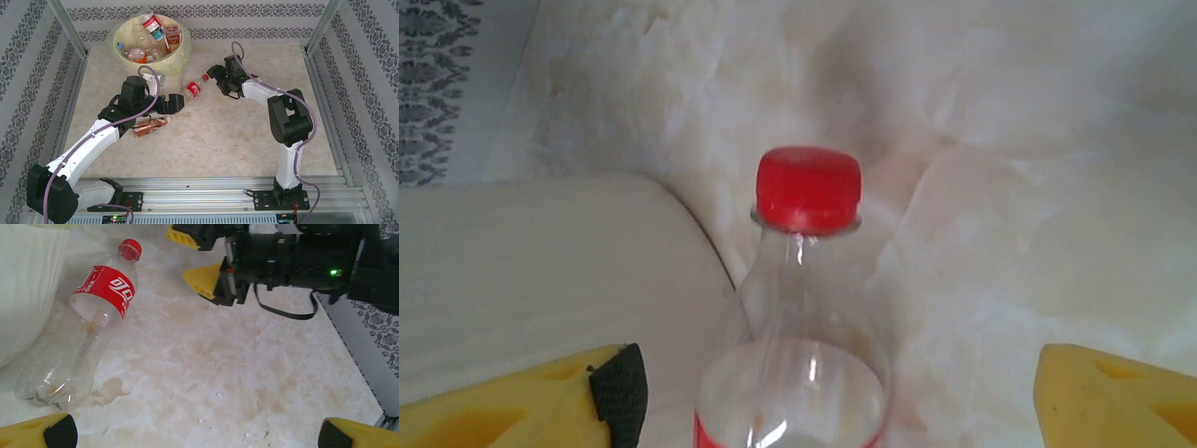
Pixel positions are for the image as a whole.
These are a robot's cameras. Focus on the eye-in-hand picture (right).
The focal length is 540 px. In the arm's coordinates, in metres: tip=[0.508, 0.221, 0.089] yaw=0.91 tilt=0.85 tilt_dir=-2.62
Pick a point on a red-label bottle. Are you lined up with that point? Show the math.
Red-label bottle: pixel (796, 286)
Where the gripper would land if it went straight down: (1039, 268)
Offset right in the image ≈ -0.068 m
Offset up in the image ≈ -0.016 m
Image right, in the arm's axes = (cos(yaw), sin(yaw)) = (cos(0.91), sin(0.91)) = (0.614, 0.790)
Image up, in the arm's axes = (-sin(yaw), cos(yaw)) = (-0.790, 0.614)
Move = offset right · image right + offset up · image up = -0.068 · (0.614, 0.790) + (-0.016) · (-0.790, 0.614) = (-0.029, -0.064) m
New position = tip + move = (0.508, 0.221) + (-0.029, -0.064) = (0.479, 0.157) m
Distance to move = √((-0.029)² + (-0.064)²) = 0.070 m
Lined up (within 0.02 m)? 0.070 ≥ 0.02, so no
